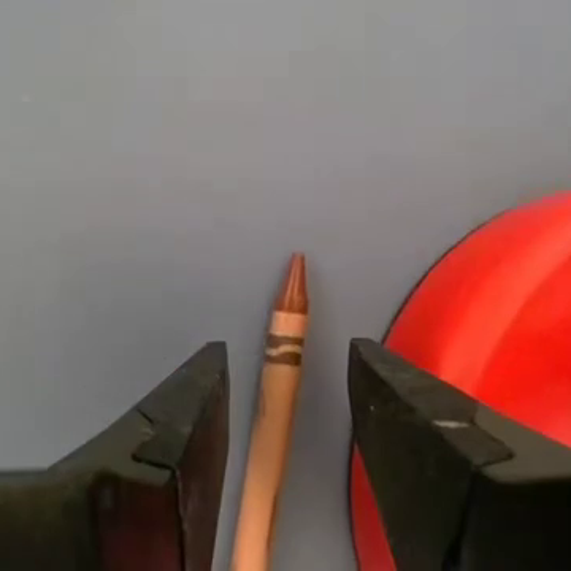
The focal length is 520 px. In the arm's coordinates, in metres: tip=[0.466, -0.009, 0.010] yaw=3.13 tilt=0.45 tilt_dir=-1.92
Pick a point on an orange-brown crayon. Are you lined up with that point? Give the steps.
Orange-brown crayon: pixel (289, 324)
Spot straight below the gripper: (279, 371)
Gap right in the image ≈ 0.002 m
Gap up in the image ≈ 0.011 m
Image right, in the arm's axes = (cos(yaw), sin(yaw)) = (cos(3.13), sin(3.13)) = (-1.000, 0.012)
Image up, in the arm's axes = (-sin(yaw), cos(yaw)) = (-0.012, -1.000)
Move = gap right × image right + gap up × image up = 0.002 × (-1.000, 0.012) + 0.011 × (-0.012, -1.000) = (-0.002, -0.011) m
Goal = tip + move = (0.466, -0.009) + (-0.002, -0.011) = (0.464, -0.020) m
Distance to move = √((-0.002)² + (-0.011)²) = 0.011 m
Lined up (within 0.02 m)? 0.011 < 0.02, so yes
